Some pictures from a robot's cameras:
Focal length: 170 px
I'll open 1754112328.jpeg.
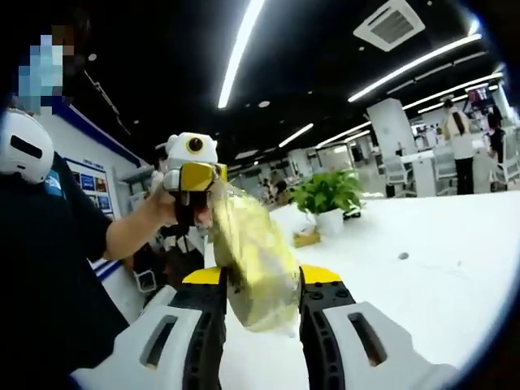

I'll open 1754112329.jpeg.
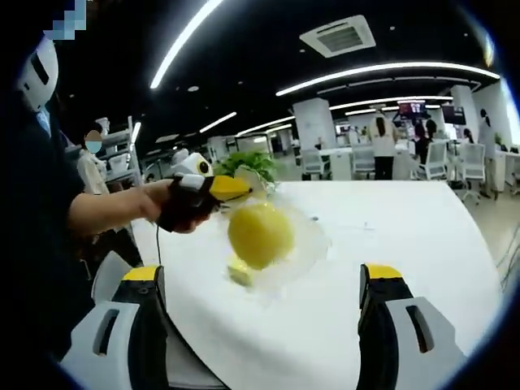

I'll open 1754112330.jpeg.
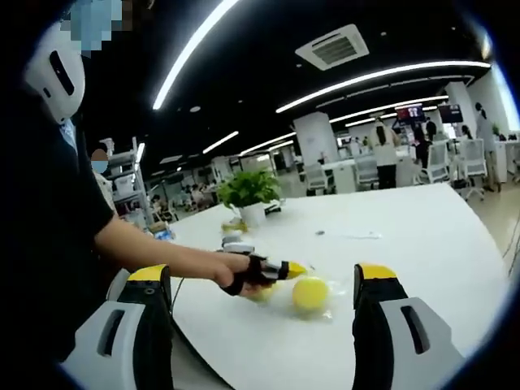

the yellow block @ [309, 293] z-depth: 304 millimeters.
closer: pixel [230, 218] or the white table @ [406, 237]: The white table @ [406, 237].
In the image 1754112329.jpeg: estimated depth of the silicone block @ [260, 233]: 167 millimeters.
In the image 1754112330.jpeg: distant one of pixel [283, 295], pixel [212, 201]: Pixel [212, 201].
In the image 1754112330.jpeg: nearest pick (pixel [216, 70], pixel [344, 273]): Pixel [344, 273].
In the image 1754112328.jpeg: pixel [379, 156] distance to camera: 4301 millimeters.
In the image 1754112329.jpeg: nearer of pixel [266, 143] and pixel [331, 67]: Pixel [331, 67].
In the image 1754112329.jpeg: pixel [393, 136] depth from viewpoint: 1968 millimeters.
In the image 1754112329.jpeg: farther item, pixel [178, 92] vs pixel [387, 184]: Pixel [178, 92].
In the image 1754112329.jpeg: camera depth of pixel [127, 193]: 234 millimeters.
